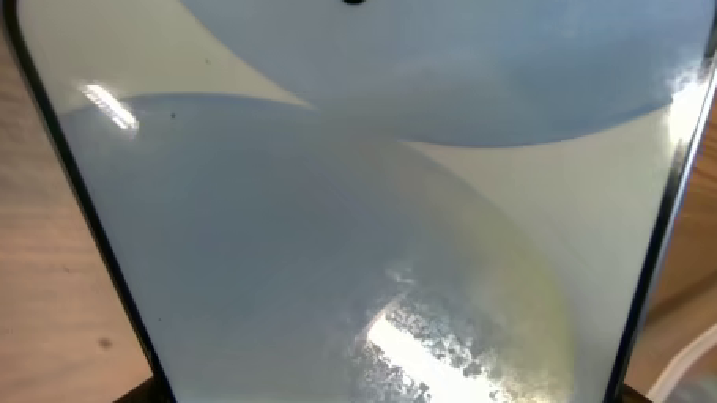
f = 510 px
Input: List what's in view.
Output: A glossy dark-rimmed panel with blue-grey shapes, a brownish wood-like surface and part of a curved whitish object.
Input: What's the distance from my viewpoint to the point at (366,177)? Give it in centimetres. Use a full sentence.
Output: From the lens, the point at (366,177) is about 6.2 cm away.
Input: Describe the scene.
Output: A glossy, pale panel with a dark rim fills most of the view, showing large blue-grey rounded shapes and bright glare. A brownish wood-like surface is visible on both sides, and part of a curved whitish object shows at the lower right.
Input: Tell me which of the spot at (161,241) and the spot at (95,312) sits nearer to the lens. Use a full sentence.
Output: Weighing the spot at (161,241) against the spot at (95,312) for camera distance, the nearer is the spot at (161,241).
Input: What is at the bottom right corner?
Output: A curved, whitish object, partly in view
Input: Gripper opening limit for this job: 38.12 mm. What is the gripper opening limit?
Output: 38.12 mm
